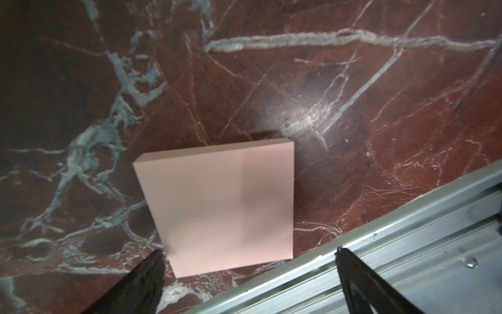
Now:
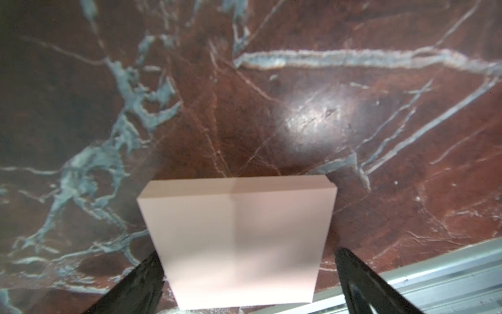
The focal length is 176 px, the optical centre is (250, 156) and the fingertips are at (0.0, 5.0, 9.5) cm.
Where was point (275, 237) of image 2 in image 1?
[253, 196]
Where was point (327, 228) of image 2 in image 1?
[292, 182]
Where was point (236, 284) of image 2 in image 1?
[228, 250]
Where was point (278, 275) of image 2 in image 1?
[262, 238]
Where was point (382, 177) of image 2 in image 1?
[334, 136]
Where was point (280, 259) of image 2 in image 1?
[261, 221]
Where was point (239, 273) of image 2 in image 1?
[228, 239]
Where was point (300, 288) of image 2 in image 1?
[283, 248]
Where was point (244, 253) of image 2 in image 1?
[230, 217]
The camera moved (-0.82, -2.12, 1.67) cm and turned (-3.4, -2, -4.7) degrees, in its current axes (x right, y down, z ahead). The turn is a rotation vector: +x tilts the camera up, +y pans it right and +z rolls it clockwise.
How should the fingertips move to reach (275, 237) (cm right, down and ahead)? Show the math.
Same point in image 1: (253, 196)
Lens distortion: small
Corrected for the turn = (253, 196) rotated by (3.4, 2, 4.7) degrees = (256, 186)
Parallax in y = 186 - 237 = -51 px
Pixels from centre = 186 - 156 = 30 px
Depth = (focal length * move down - pixels from centre * move ahead) / parallax = (176 * (-2.12) - 30 * 1.67) / (-51) = (-373.12 - 50.1) / (-51) = -423.22 / (-51) = 8.3 cm
Right of the camera ≈ 1.2 cm
Down from the camera ≈ 3.6 cm
From the fingertips = (right, down, depth) - fingertips = (1.2, 3.6, 8.3) - (0.0, 5.0, 9.5) = (1.2, -1.4, -1.2) cm
Would closing now pinch that exact spot? no
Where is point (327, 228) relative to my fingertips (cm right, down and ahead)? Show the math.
Same point in image 1: (292, 182)
Lens distortion: small
Corrected for the turn = (292, 182) rotated by (3.4, 2, 4.7) degrees = (296, 175)
Parallax in y = 175 - 228 = -53 px
Pixels from centre = 175 - 156 = 19 px
Depth = (focal length * move down - pixels from centre * move ahead) / parallax = (176 * (-2.12) - 19 * 1.67) / (-53) = (-373.12 - 31.73) / (-53) = -404.85 / (-53) = 7.6 cm
Right of the camera ≈ 3.3 cm
Down from the camera ≈ 2.9 cm
From the fingertips = (right, down, depth) - fingertips = (3.3, 2.9, 7.6) - (0.0, 5.0, 9.5) = (3.3, -2.1, -1.9) cm
Would closing now pinch that exact spot? no
